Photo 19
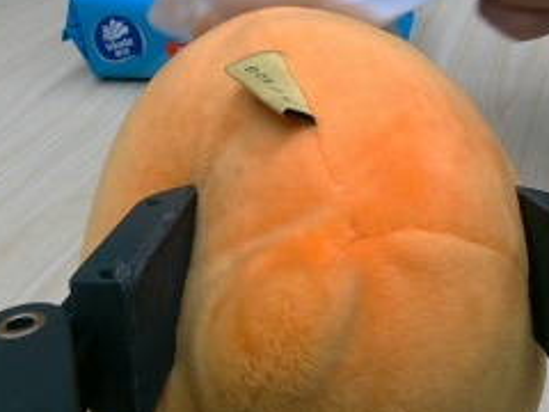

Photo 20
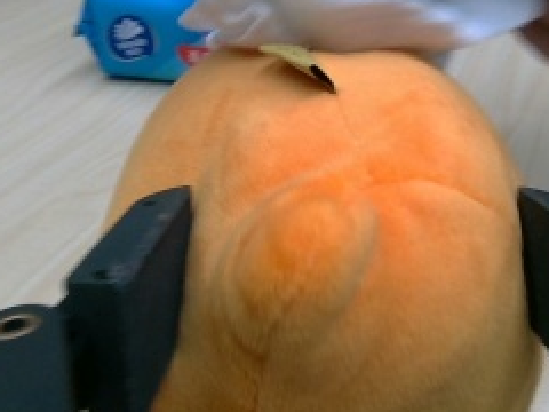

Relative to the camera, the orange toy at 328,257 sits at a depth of 2.8 inches.
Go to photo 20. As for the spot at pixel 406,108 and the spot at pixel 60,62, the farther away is the spot at pixel 60,62.
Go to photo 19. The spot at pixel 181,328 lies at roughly 3.3 inches from the camera.
